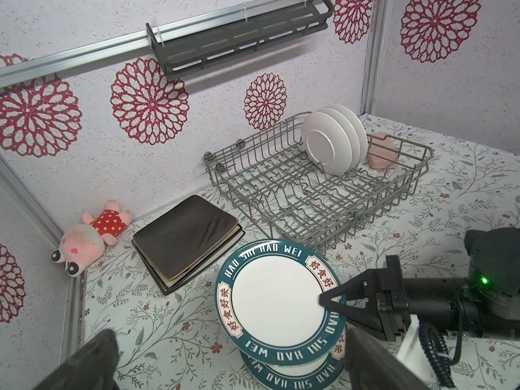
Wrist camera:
Question: tool tip to the round plate at column 271, row 279, distance please
A. 29 cm B. 75 cm C. 47 cm D. 120 cm
Answer: A

Question: tool tip to the teal-bordered plate at column 305, row 380, distance please
A. 53 cm B. 33 cm
Answer: B

